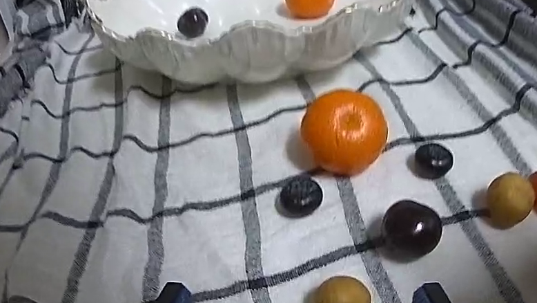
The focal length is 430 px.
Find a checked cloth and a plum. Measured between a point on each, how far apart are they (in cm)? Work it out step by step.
Checked cloth: pixel (31, 264), depth ≈ 20.1 cm
Plum: pixel (412, 230), depth ≈ 18.3 cm
Gap in the image plane ≈ 20.2 cm
Depth gap = 20.1 - 18.3 = 1.8 cm
Distance = sqrt(gap in the image plane^2 + depth gap^2) = sqrt(20.2^2 + 1.8^2) = 20.3 cm
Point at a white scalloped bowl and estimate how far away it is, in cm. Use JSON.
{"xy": [169, 50], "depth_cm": 23.9}
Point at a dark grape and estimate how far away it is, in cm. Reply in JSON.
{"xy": [191, 22], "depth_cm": 34.1}
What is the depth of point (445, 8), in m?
0.347
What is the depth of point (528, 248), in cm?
19.0
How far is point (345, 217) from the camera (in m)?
0.214
